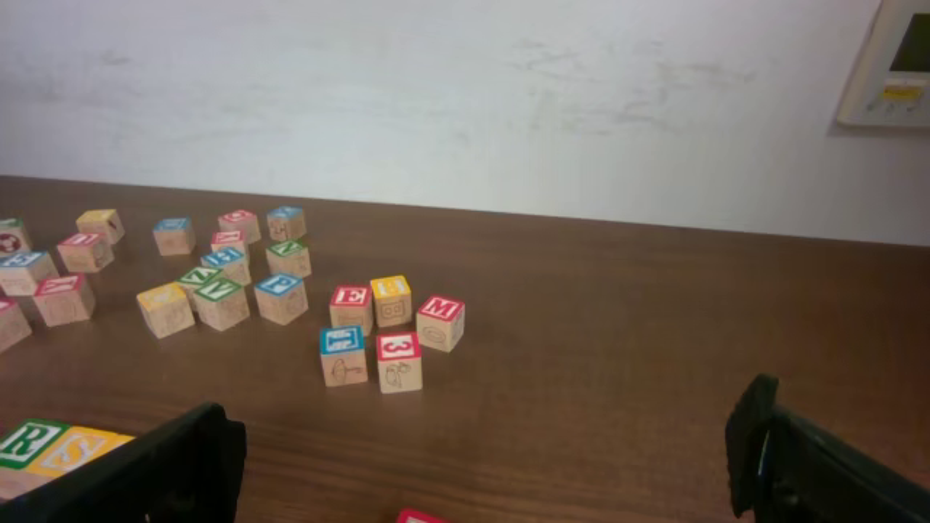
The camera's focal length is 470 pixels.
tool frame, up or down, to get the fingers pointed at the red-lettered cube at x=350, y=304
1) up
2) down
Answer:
2) down
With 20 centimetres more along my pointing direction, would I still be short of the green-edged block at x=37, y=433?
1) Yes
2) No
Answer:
2) No
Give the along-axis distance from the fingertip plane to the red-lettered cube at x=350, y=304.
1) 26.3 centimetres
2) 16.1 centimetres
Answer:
1) 26.3 centimetres
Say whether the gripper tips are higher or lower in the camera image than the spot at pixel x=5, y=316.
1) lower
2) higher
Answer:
1) lower
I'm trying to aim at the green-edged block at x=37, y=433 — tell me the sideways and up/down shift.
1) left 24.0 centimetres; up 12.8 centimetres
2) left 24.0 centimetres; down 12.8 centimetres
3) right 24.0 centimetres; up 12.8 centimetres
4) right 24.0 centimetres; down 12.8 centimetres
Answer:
2) left 24.0 centimetres; down 12.8 centimetres
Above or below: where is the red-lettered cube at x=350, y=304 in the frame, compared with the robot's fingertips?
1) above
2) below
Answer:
1) above
